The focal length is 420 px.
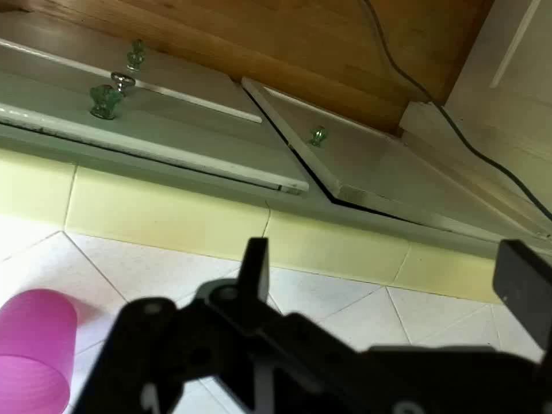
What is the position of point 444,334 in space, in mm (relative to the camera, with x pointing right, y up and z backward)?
(201, -153, -493)

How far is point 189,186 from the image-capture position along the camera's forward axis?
1.159ft

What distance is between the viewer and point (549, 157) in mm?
848

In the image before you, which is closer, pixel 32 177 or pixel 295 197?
pixel 32 177

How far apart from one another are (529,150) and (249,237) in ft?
2.615

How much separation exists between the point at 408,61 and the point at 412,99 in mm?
121

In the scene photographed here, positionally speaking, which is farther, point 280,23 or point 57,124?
point 280,23

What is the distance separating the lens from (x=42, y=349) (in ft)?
0.972

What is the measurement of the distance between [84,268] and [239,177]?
0.163 metres

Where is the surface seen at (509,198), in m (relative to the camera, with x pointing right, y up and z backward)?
(0.470, 0.017, -0.823)

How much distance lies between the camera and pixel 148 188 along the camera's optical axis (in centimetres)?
33.3

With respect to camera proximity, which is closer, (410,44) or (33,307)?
(33,307)

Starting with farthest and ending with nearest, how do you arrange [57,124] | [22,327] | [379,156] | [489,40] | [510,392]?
[489,40]
[379,156]
[57,124]
[22,327]
[510,392]

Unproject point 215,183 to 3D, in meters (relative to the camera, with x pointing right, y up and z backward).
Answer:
(-0.053, 0.021, -0.377)

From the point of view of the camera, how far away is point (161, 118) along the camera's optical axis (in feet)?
1.659

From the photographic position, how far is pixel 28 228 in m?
0.332

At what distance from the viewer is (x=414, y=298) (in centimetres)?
45.4

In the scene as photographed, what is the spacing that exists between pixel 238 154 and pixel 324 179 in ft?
0.379

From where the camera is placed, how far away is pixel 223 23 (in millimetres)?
1103

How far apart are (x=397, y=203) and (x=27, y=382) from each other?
0.394 metres

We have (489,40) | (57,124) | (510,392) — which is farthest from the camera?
(489,40)

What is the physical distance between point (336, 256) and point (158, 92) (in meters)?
0.413

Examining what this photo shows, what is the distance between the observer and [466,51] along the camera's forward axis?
1.245 meters
